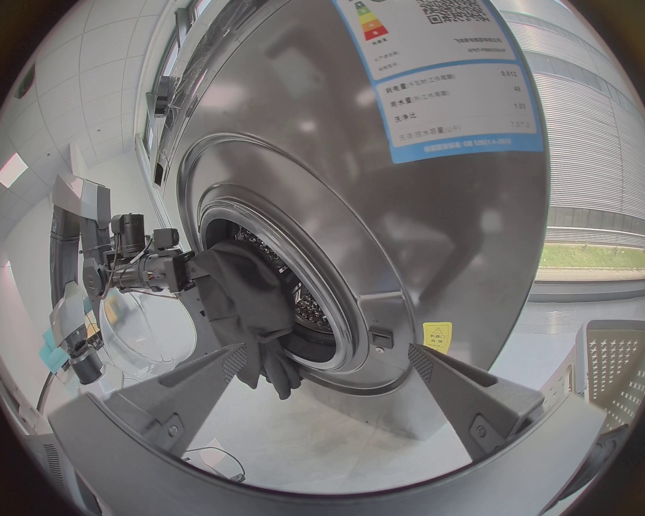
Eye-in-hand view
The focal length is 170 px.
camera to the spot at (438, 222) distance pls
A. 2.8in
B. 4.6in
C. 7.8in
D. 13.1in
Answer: A
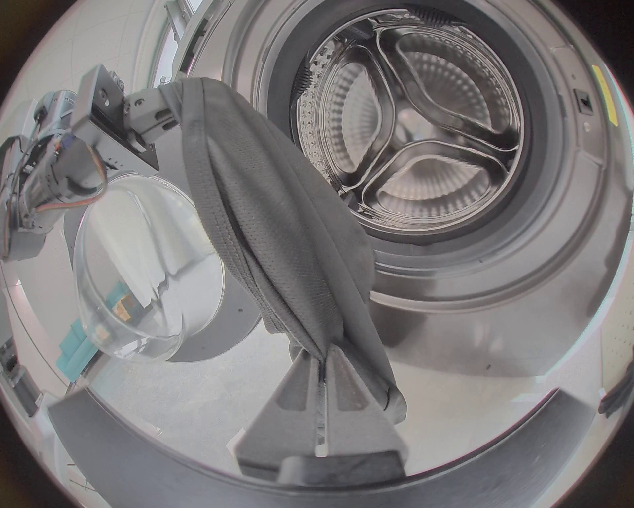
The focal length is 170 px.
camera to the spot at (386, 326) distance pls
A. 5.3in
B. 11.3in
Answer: B
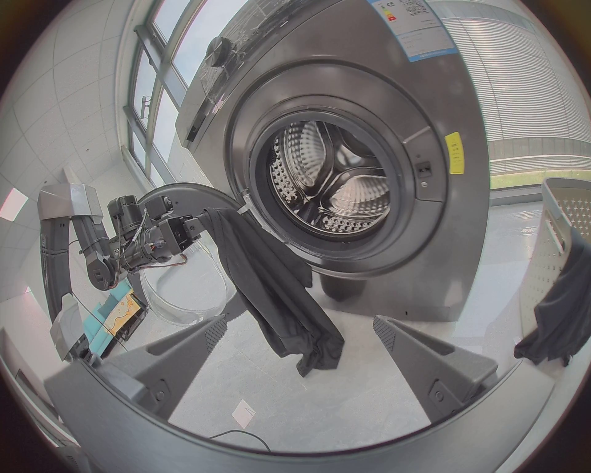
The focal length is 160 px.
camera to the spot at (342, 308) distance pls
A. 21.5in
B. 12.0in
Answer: A
